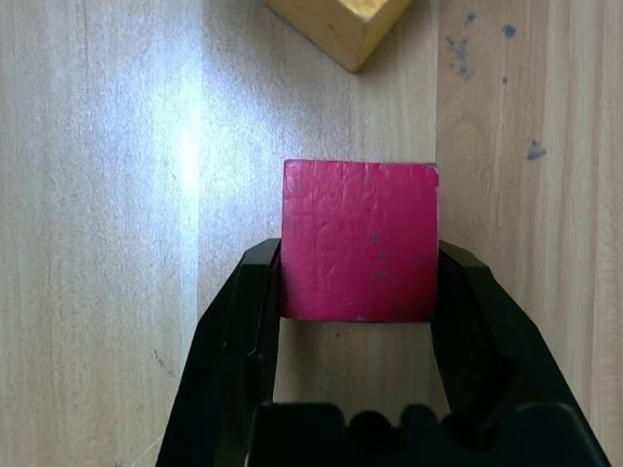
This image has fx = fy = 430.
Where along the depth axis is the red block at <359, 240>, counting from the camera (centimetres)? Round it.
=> 11
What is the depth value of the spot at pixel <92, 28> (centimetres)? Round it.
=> 15
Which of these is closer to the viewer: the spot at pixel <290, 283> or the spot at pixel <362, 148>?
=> spot at pixel <290, 283>
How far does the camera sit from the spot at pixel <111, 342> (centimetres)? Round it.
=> 14
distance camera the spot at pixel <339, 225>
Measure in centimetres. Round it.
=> 11
